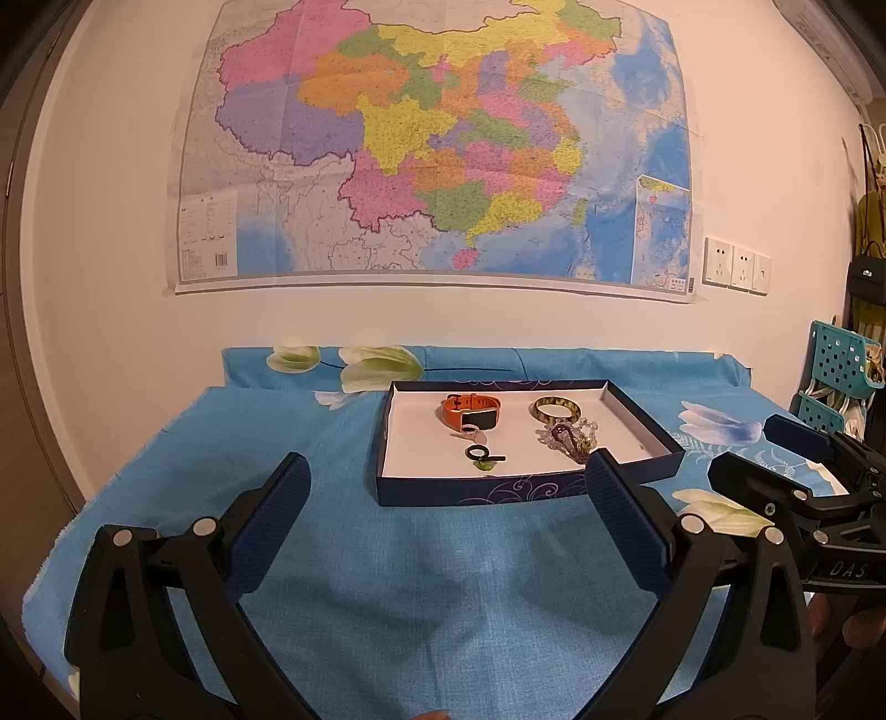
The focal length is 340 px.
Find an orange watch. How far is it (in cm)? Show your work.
Pixel: (478, 411)
Edge pixels: (442, 413), (499, 410)
Size in the image = sqrt((499 - 442)^2 + (413 - 410)^2) = 57 px
Real size ≈ 6.3 cm
Distance from the camera = focal length * real size / size in the image = 340 * 6.3 / 57 = 37.6 cm
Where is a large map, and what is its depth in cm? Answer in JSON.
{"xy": [481, 138], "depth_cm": 40.8}
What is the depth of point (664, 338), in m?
0.525
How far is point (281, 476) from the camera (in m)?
0.087
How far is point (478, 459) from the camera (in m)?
0.317
